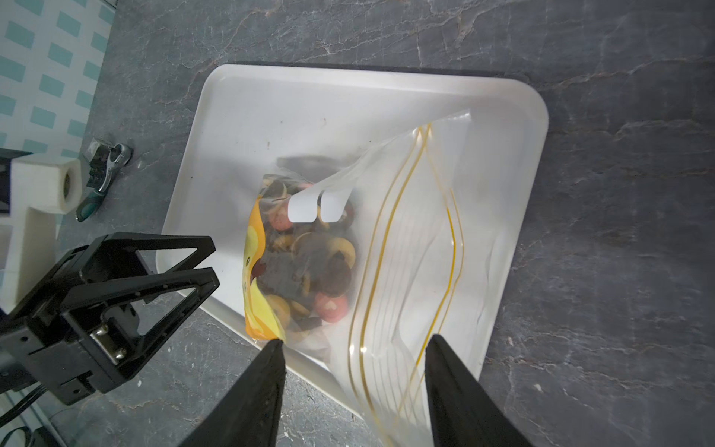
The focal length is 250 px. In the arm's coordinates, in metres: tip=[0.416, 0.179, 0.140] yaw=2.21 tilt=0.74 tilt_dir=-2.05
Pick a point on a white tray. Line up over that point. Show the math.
White tray: pixel (272, 114)
Spot straight below the gripper: (409, 310)
Offset right in the picture ~ -0.150 m
Offset up in the picture ~ 0.197 m
Picture right, in the arm's axes = (cos(yaw), sin(yaw)) = (cos(2.21), sin(2.21)) = (-0.597, 0.803)
Picture up, in the arm's axes = (-sin(yaw), cos(yaw)) = (-0.803, -0.597)
Move = offset right * picture right + offset up * picture up = -0.150 * (-0.597, 0.803) + 0.197 * (-0.803, -0.597) = (-0.069, -0.238) m
Goal = tip + move = (0.416, 0.179) + (-0.069, -0.238) = (0.347, -0.059) m
Length of the move = sqrt((-0.069)**2 + (-0.238)**2) = 0.248 m
Lined up already (within 0.02 m)? 0.248 >= 0.02, so no
